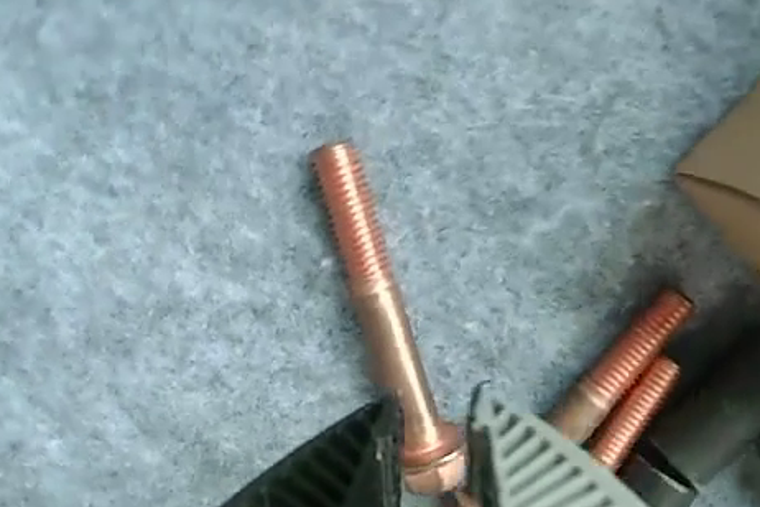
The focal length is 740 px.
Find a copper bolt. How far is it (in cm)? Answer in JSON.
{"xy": [433, 448], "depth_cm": 16.7}
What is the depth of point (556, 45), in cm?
14.9
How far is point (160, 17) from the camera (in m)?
0.14
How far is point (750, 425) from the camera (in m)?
0.17
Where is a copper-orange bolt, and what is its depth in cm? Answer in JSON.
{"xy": [622, 364], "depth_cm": 16.6}
